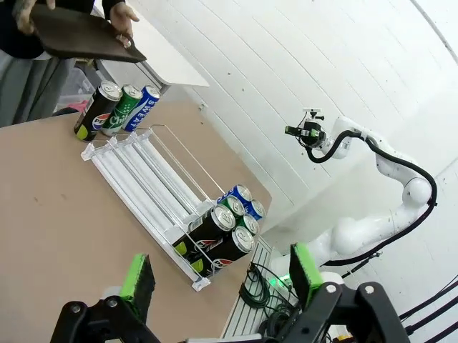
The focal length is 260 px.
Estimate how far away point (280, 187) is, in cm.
209.3
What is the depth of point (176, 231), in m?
0.512
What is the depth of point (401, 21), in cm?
144.1
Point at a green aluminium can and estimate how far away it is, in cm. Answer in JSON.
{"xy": [131, 98], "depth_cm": 53.0}
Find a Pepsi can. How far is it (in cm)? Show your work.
Pixel: (255, 209)
Endpoints: (249, 203), (263, 217)
Apparent span = √((263 − 249)² + (217 − 203)²) = 20 px
Real span ≈ 4.7 cm
Depth = focal length × real span / apparent span = 260 × 4.7 / 20 = 61.1 cm
